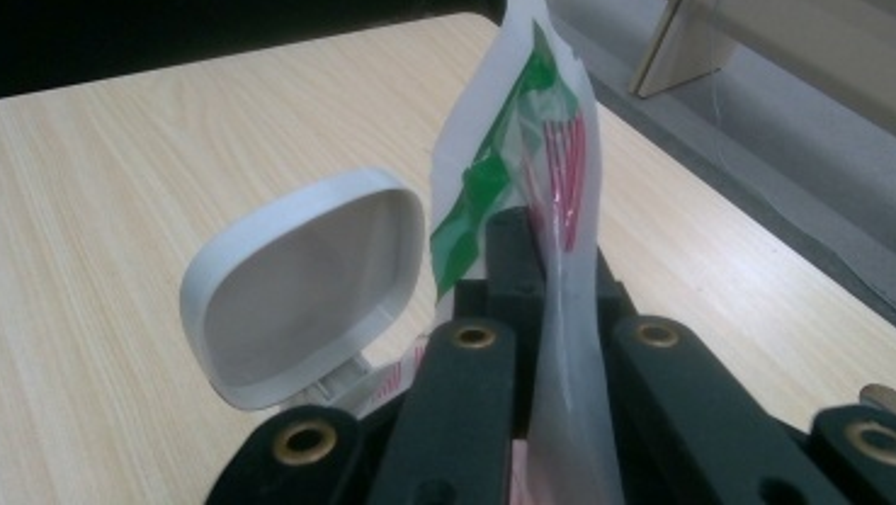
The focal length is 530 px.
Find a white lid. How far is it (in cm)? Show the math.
Pixel: (299, 282)
Edge pixels: (194, 350), (421, 214)
Size in the image = √((421 − 194)² + (350 − 214)²) = 265 px
True size ≈ 7.4 cm
Depth = focal length × true size ÷ size in the image = 530 × 7.4 ÷ 265 = 14.8 cm
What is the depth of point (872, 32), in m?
1.355
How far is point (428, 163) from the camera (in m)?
0.426
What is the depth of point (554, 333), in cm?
7.6
